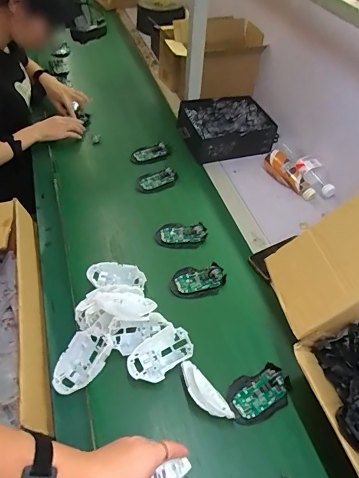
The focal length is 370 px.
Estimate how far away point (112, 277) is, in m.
0.734
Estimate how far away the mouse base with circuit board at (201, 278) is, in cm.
77.2
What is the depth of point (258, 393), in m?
0.609
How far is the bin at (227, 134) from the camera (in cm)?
109.8
